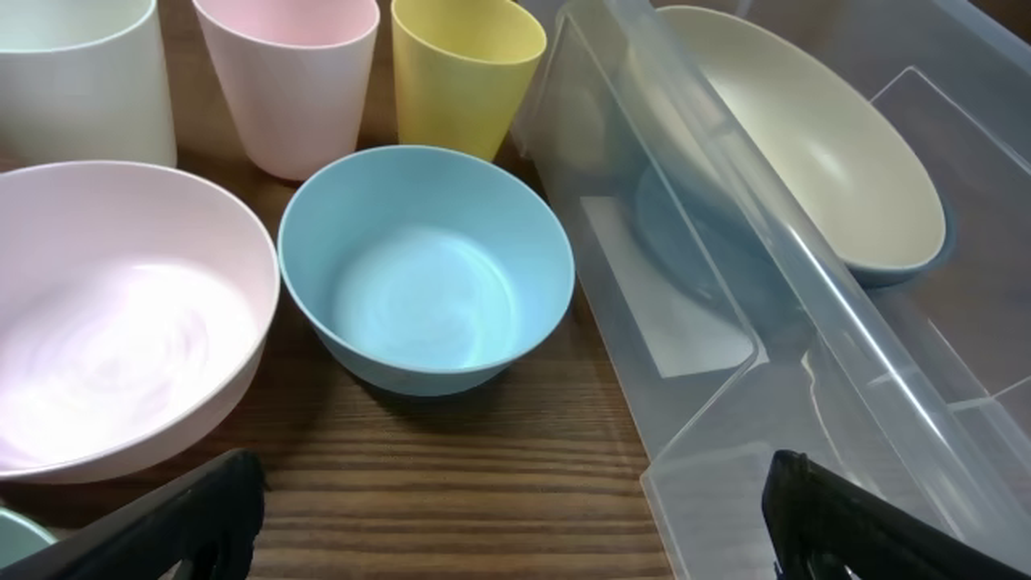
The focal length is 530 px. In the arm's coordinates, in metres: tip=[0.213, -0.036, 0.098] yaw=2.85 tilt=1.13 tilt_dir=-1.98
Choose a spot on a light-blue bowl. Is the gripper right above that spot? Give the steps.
Light-blue bowl: at (429, 276)
Where the gripper would land: (431, 578)
Offset right in the picture ≈ -0.016 m
Offset up in the picture ≈ 0.132 m
Picture right, in the arm's axes = (cos(yaw), sin(yaw)) = (cos(2.85), sin(2.85)) = (-0.958, 0.287)
Picture up, in the arm's axes = (-sin(yaw), cos(yaw)) = (-0.287, -0.958)
Move = offset right * picture right + offset up * picture up = -0.016 * (-0.958, 0.287) + 0.132 * (-0.287, -0.958) = (-0.023, -0.131) m
Goal = tip + move = (0.213, -0.036) + (-0.023, -0.131) = (0.190, -0.167) m
Length of the move = sqrt((-0.023)^2 + (-0.131)^2) = 0.133 m
Lined up (within 0.02 m)? 0.133 >= 0.02, so no
